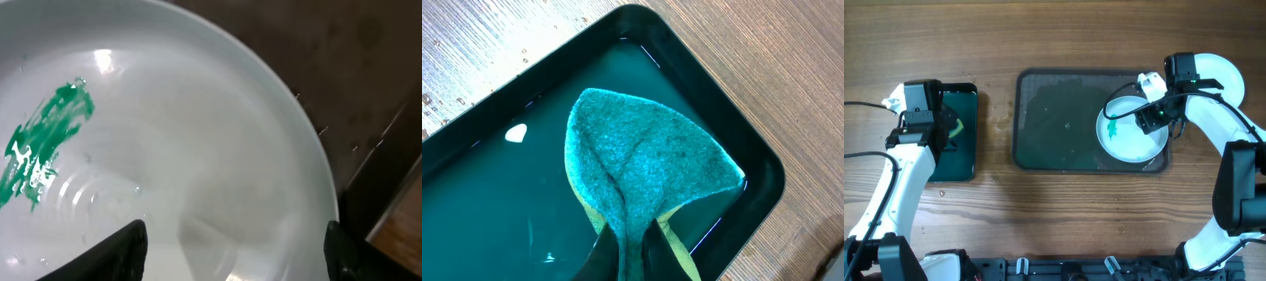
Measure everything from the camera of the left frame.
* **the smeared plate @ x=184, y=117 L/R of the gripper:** left
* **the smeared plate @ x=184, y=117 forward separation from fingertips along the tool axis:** 3.1 cm
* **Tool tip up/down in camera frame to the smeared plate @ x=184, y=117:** up
